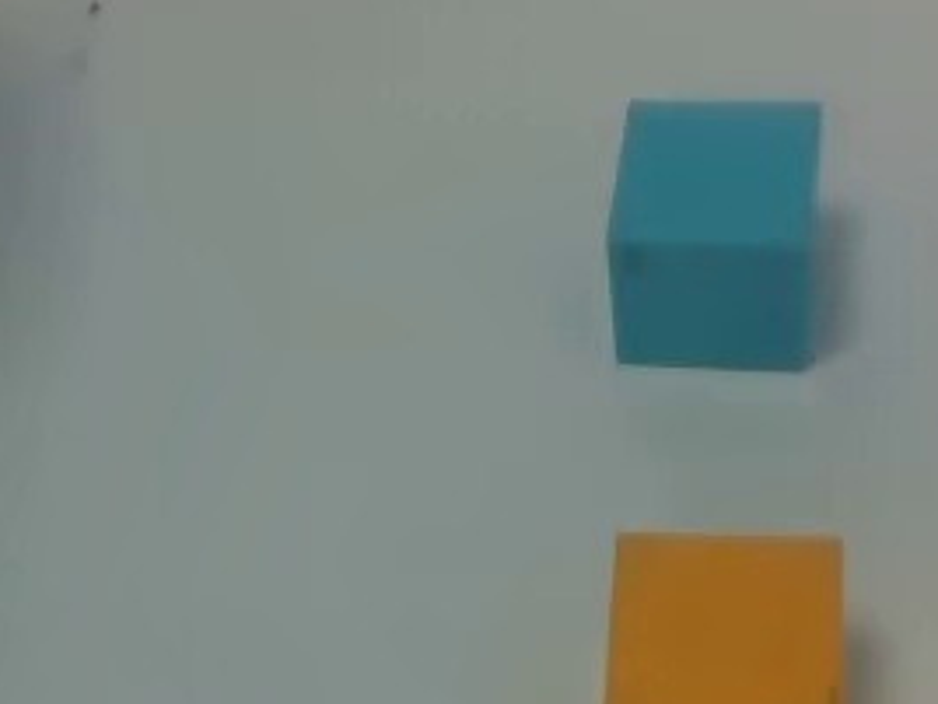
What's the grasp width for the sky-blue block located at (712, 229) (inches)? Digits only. 1.5
